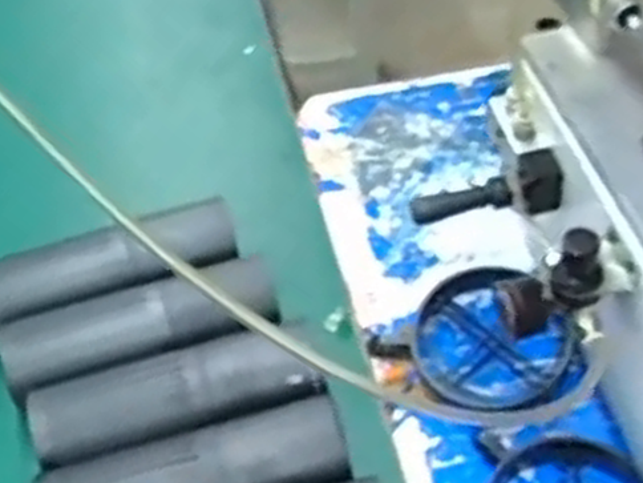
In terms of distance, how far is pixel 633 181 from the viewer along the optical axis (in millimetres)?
551

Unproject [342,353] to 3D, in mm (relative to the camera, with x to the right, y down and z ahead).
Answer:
(13, 70, 665)

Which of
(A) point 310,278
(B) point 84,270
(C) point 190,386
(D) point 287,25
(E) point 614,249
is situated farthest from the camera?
(D) point 287,25

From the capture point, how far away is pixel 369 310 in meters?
0.71

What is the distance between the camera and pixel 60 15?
3.415 ft

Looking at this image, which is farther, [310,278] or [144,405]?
[310,278]

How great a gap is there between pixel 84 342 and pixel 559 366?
286 mm

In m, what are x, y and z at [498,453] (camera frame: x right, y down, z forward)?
(0.103, 0.123, 0.614)

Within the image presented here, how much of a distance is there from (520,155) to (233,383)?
21.4 centimetres

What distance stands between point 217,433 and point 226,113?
0.37 metres

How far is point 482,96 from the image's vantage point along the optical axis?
82.2cm

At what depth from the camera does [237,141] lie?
864 mm

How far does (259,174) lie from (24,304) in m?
0.25

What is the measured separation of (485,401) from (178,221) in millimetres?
228

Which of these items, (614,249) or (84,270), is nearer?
(614,249)

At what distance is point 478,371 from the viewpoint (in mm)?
663

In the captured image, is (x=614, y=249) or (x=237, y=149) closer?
(x=614, y=249)

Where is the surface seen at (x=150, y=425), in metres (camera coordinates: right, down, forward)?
(-0.092, 0.100, 0.587)

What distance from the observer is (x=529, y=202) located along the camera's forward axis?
2.012 feet

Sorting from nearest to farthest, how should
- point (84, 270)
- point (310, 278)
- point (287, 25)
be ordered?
point (84, 270) < point (310, 278) < point (287, 25)

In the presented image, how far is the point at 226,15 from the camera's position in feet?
2.90

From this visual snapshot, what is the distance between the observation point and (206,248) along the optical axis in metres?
0.69
